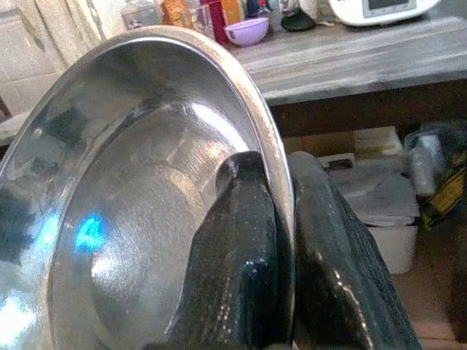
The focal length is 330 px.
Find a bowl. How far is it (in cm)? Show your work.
Pixel: (245, 34)
Opposite edges: (228, 38), (268, 27)
Apparent span = √((268 - 228)² + (38 - 27)²) = 41 px
Physical span ≈ 11.8 cm
Depth = focal length · physical span / apparent span = 330 · 11.8 / 41 = 95.0 cm
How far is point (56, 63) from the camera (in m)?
1.270
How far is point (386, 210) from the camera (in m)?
0.878
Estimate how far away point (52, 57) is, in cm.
126.1
